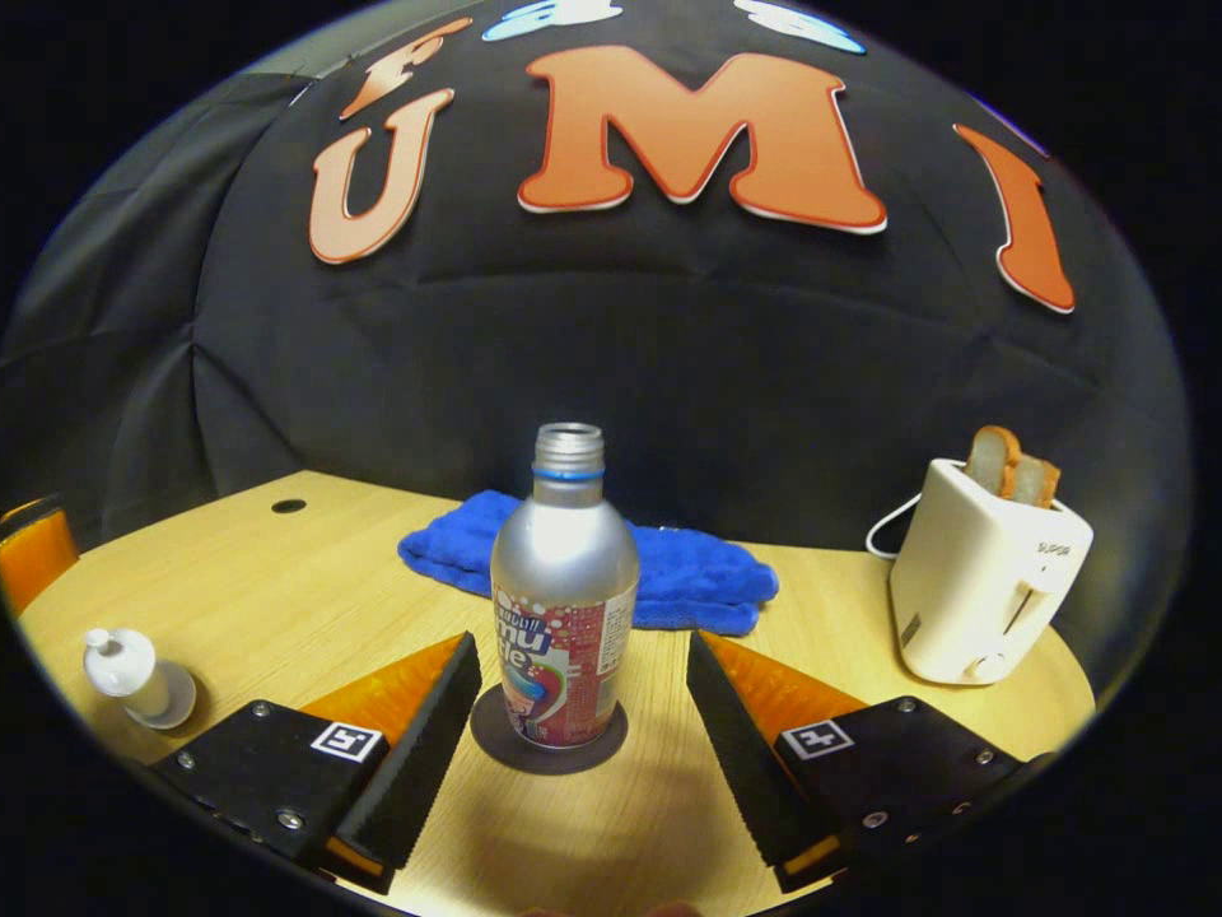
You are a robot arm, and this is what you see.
Quick check: is the bottle at pixel x=567, y=568 too wide for fingers that open to 8 cm?
a) No b) Yes
a
vertically in the picture, does the dark round coaster at pixel x=527, y=755 go down or up to reach the bottle at pixel x=567, y=568?
a) up b) down
a
